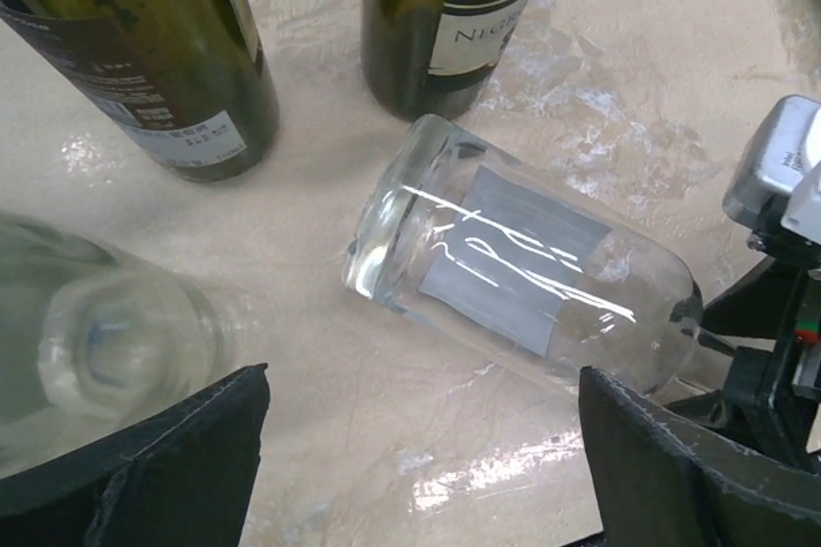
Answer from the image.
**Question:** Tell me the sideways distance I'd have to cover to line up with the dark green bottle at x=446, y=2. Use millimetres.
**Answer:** right 6

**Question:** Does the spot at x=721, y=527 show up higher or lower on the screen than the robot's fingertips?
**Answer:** lower

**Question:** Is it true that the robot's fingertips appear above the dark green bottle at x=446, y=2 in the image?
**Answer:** no

